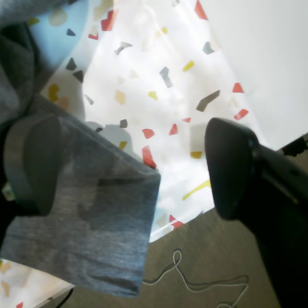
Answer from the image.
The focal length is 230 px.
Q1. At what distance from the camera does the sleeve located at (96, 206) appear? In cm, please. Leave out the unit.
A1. 18.7

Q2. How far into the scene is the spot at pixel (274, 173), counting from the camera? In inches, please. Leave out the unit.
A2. 2.8

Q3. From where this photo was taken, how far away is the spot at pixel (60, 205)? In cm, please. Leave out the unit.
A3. 18.6

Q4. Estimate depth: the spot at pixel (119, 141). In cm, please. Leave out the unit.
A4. 18.3

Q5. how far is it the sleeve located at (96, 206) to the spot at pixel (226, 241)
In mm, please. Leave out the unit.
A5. 1058

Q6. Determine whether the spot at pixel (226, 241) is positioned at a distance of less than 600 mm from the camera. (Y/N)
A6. N

